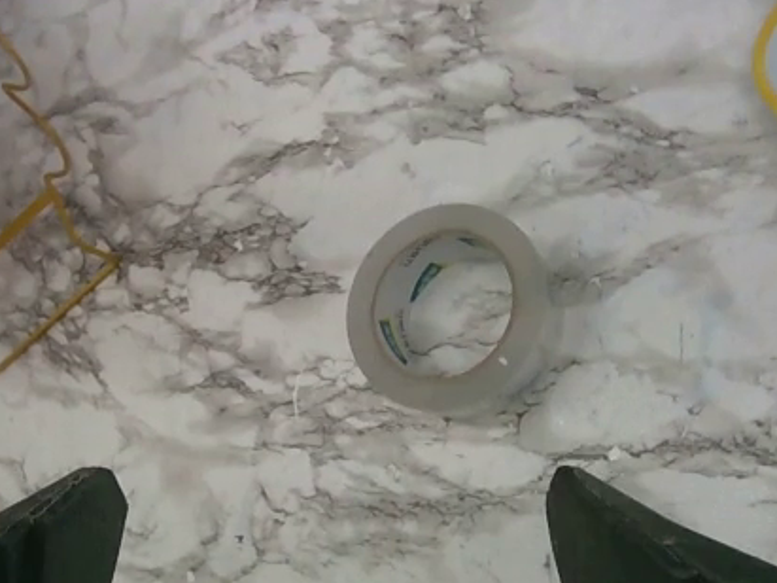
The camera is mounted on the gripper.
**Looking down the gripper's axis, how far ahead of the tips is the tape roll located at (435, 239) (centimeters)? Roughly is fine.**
24

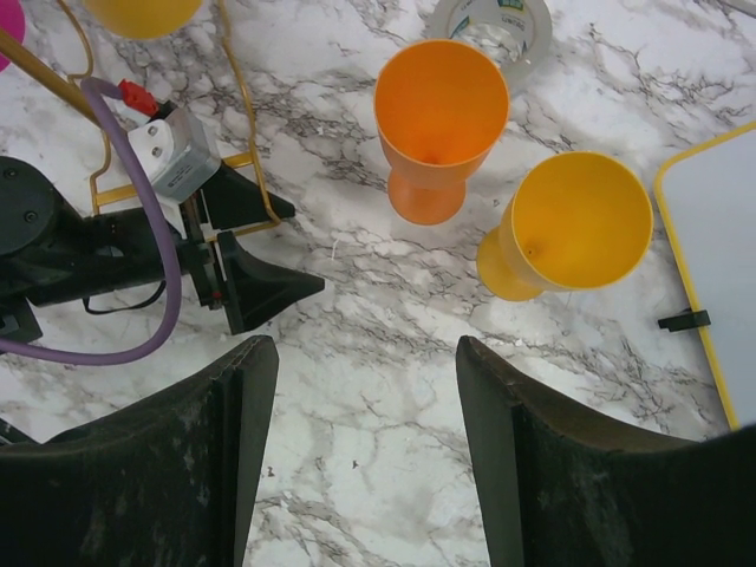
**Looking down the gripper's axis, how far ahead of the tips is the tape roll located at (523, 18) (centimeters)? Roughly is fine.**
38

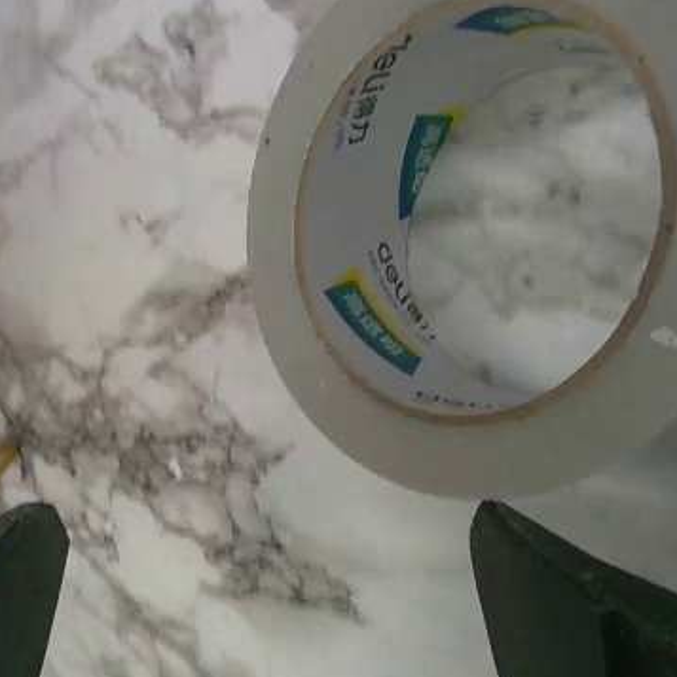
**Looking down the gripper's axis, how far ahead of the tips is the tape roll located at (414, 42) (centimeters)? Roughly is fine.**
7

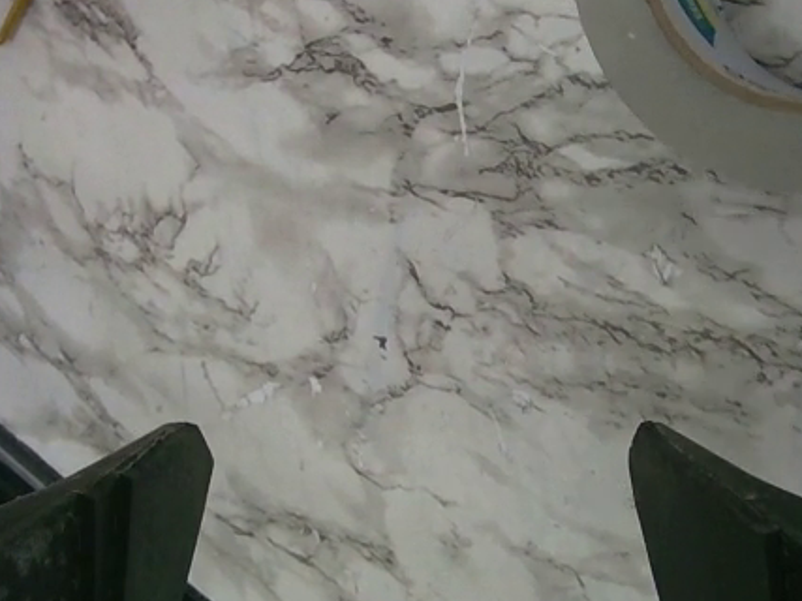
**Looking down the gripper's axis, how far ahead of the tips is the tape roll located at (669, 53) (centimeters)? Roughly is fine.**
6

